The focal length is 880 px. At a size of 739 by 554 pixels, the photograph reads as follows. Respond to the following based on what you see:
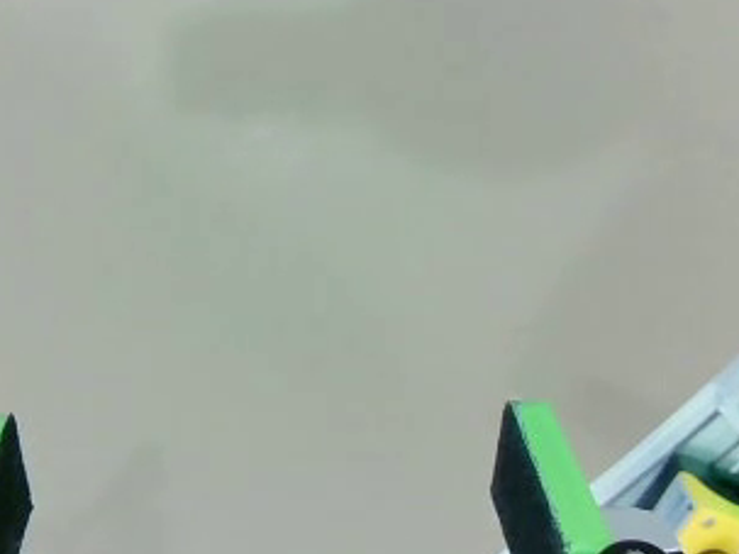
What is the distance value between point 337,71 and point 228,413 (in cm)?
13.8

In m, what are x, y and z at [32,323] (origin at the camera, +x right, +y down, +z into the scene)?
(-0.127, 0.019, 0.322)

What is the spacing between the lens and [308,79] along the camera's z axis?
0.284 meters

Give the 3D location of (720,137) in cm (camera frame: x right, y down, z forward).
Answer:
(12.4, -4.6, 29.4)

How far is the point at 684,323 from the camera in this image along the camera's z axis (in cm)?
32.3

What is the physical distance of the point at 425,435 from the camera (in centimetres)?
34.2

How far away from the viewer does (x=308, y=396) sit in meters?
0.334

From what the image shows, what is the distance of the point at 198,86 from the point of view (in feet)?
0.933

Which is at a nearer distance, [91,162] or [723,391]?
[91,162]

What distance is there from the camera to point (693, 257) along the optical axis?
1.023 feet

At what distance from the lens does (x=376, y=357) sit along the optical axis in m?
0.327

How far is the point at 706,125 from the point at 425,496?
0.179 metres

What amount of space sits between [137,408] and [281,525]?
0.259 feet

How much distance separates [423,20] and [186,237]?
111 millimetres

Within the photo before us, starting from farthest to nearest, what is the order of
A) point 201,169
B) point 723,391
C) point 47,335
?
point 723,391, point 47,335, point 201,169

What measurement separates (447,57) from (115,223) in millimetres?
129

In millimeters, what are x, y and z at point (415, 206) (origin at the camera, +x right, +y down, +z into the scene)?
(16, -24, 303)

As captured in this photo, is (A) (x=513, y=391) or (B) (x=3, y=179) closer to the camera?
(B) (x=3, y=179)

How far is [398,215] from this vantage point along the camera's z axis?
0.998 ft

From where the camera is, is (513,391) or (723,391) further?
(723,391)

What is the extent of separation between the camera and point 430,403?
1.102ft

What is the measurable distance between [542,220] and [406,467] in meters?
0.113

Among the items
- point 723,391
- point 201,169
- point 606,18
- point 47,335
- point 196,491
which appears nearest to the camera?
point 606,18
